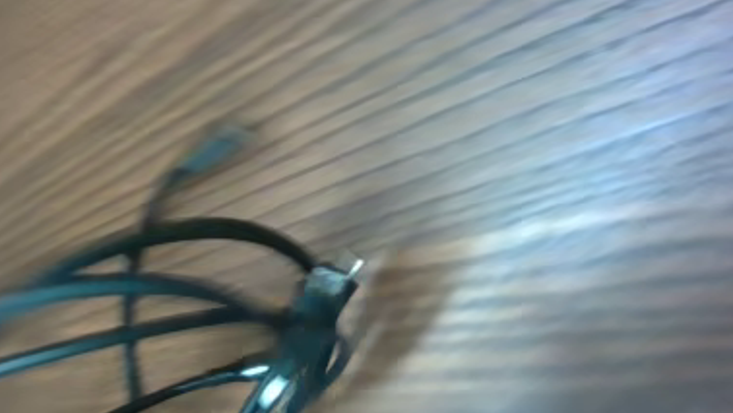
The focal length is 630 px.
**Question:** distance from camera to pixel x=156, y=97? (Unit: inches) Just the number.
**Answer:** 10.3

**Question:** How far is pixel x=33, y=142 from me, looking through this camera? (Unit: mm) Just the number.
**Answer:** 293

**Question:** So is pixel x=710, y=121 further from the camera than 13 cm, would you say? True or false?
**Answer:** true

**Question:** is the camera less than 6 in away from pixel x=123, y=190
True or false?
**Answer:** false

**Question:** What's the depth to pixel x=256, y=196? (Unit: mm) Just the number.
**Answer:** 242

